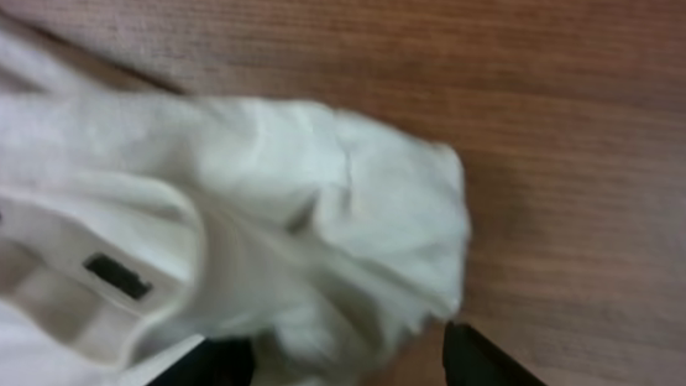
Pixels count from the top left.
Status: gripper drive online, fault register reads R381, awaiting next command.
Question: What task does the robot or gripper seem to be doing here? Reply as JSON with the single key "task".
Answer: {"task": "handling or folding a piece of fabric"}

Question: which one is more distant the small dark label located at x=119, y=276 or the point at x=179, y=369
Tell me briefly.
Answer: The farther one is the small dark label located at x=119, y=276.

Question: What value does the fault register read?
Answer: The fault register reads R381.

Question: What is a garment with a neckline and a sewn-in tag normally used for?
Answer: Wearing on the body

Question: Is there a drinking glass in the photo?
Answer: No, there is no drinking glass in view.

